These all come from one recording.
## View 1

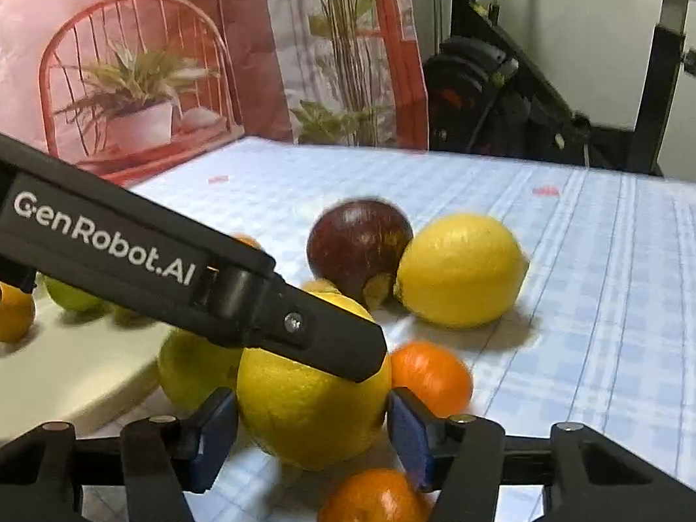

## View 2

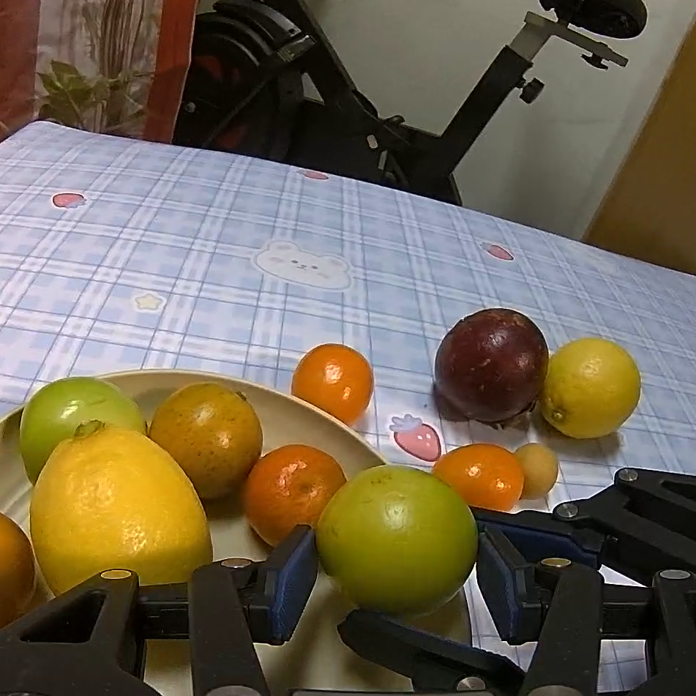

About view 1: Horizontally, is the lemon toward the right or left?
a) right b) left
a)
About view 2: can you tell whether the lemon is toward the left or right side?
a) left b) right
a)
